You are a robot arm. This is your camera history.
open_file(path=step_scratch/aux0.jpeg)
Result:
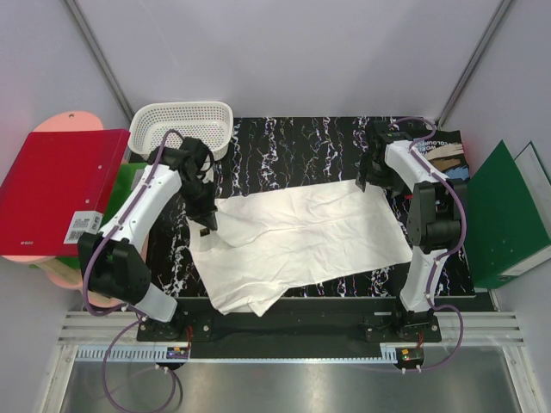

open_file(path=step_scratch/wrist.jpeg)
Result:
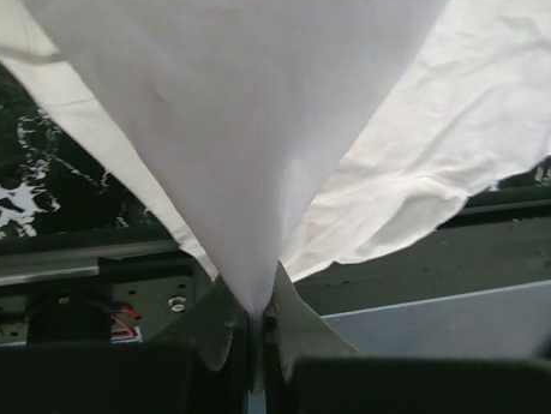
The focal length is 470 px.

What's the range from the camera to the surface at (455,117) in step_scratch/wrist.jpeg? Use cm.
approx. 32.4 cm
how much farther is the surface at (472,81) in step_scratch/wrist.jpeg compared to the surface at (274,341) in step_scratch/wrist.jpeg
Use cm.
approx. 22.7 cm
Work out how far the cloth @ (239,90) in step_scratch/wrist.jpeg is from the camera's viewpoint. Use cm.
approx. 22.6 cm
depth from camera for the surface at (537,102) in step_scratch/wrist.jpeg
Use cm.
approx. 33.2 cm
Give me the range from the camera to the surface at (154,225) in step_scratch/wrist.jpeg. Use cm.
approx. 34.0 cm
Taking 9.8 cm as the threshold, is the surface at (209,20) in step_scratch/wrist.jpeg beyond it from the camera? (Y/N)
Y
